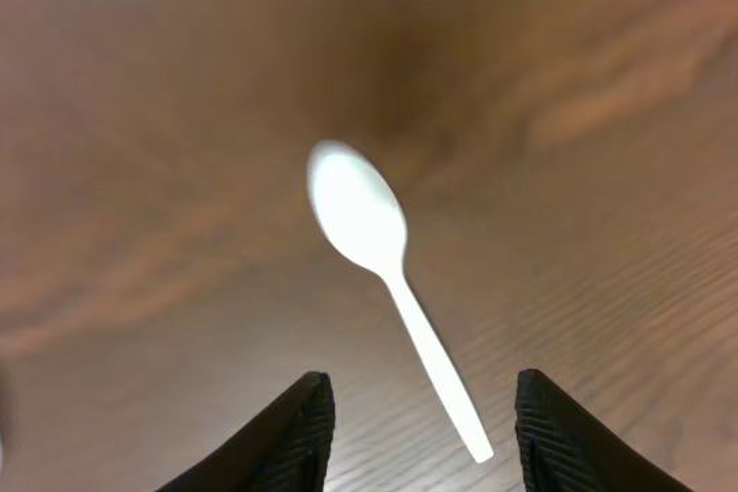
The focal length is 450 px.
1. Tell me the end-effector-frame translation to the white spoon at 356,204. Report lengths in centimetres. No need to be exact. Answer in JSON. Use signs: + is right and up and forward.
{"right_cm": -3, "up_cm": 0, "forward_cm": 13}
